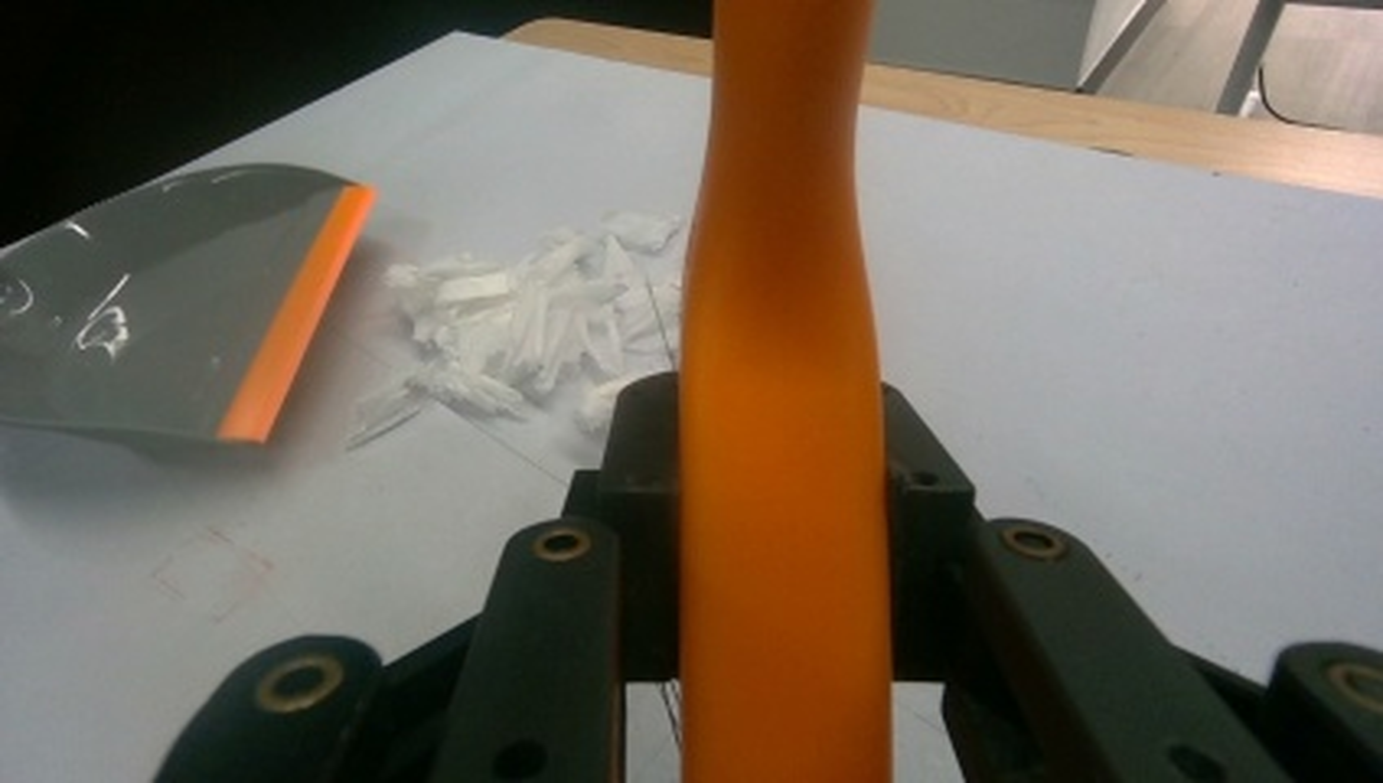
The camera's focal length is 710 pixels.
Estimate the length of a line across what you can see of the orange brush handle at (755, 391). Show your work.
Real span: about 2.3 cm
Endpoints: (683, 391), (879, 391)
Span in pixels = 879 - 683 = 196 px
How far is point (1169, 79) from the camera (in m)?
1.587
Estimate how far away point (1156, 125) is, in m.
0.395
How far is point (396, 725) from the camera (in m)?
0.061
